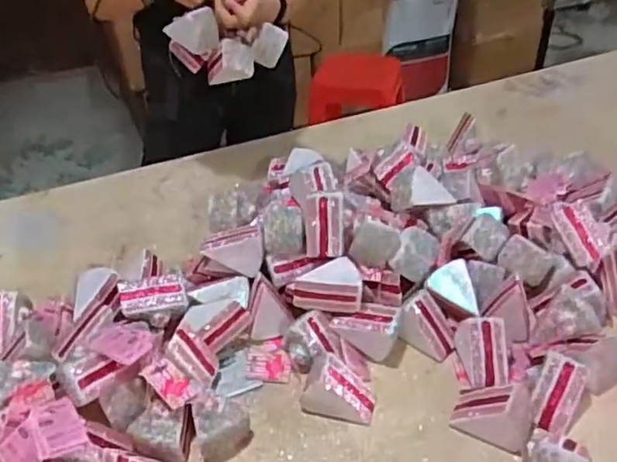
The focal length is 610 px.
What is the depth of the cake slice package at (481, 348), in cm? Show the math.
Endpoints: (481, 316), (481, 388)
Physical size ≈ 9.1 cm
Apparent size = 388 − 316 = 72 px
Distance from the camera = focal length × physical size ÷ apparent size = 610 × 9.1 ÷ 72 = 77.1 cm
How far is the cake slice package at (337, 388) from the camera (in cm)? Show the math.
Endpoints: (303, 388), (375, 404)
Physical size ≈ 9.2 cm
Apparent size = √((375 − 303)² + (404 − 388)²) = 74 px
Distance from the camera = focal length × physical size ÷ apparent size = 610 × 9.2 ÷ 74 = 75.8 cm
